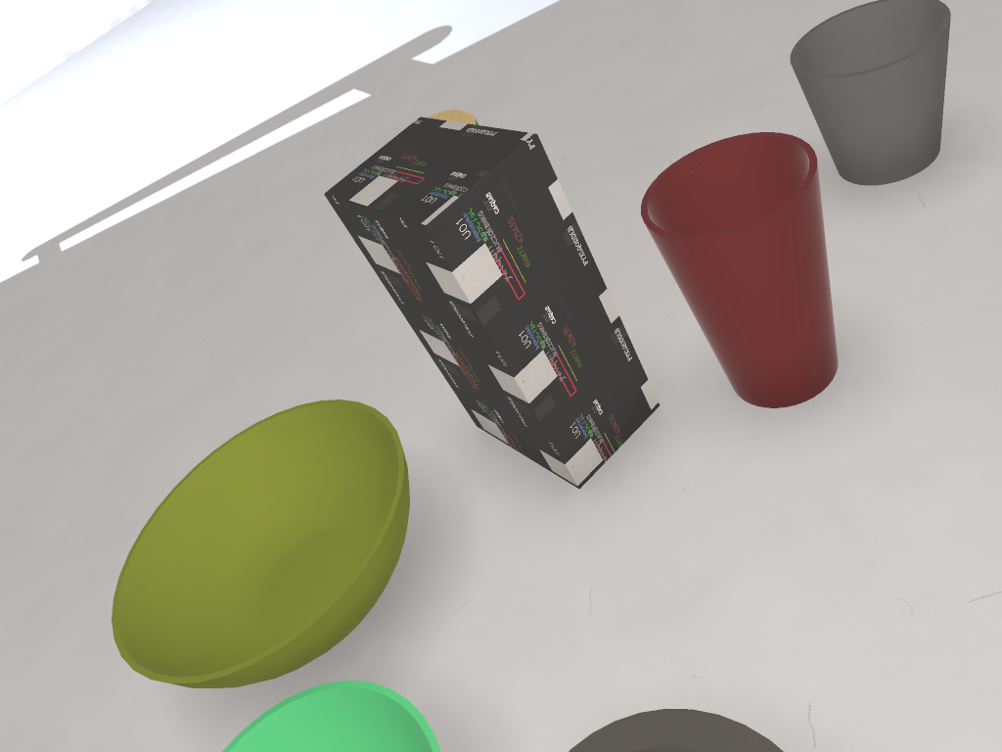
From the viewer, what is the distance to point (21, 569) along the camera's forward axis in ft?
1.947

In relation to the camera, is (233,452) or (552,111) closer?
(233,452)

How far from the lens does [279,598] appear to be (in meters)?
0.457

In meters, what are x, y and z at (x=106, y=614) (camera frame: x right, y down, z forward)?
(-0.238, 0.144, 0.517)

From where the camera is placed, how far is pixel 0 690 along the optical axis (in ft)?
1.669

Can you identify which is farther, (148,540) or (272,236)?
(272,236)

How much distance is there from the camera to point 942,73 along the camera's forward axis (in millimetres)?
453

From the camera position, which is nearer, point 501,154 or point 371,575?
point 501,154

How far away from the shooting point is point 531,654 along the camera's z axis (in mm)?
371

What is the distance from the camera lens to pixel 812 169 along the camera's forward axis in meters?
0.340

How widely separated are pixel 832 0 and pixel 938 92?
265 mm

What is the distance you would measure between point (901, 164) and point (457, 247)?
288 millimetres

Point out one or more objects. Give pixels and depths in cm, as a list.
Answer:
- bowl [266, 549]: 48.5 cm
- box [500, 289]: 35.8 cm

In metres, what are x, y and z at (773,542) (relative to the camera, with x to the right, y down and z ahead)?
(0.114, 0.070, 0.359)

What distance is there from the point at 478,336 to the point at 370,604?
0.437ft

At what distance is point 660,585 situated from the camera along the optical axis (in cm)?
36.8

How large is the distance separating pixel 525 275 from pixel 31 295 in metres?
0.854

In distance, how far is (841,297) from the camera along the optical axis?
444 millimetres
